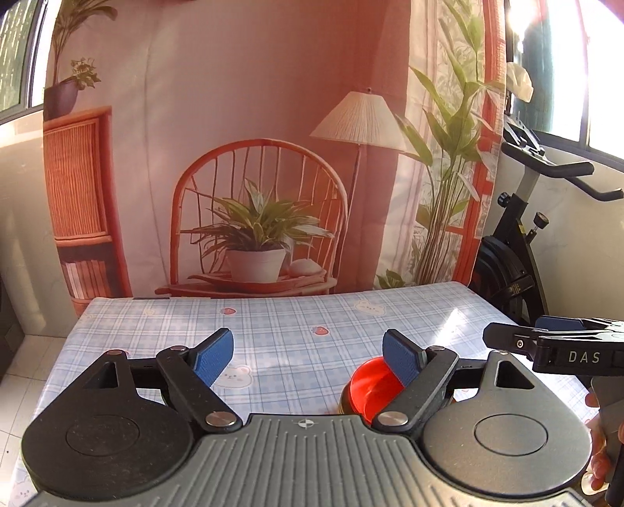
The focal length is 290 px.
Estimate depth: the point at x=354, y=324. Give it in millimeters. Around 561 mm
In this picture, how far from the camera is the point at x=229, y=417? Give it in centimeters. Around 6.0 cm
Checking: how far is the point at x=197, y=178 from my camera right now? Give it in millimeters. Around 575 mm
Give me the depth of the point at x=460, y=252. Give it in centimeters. Around 84.9 cm
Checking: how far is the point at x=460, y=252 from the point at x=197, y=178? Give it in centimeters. Around 79.0 cm
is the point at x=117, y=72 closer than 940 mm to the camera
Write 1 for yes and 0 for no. 1
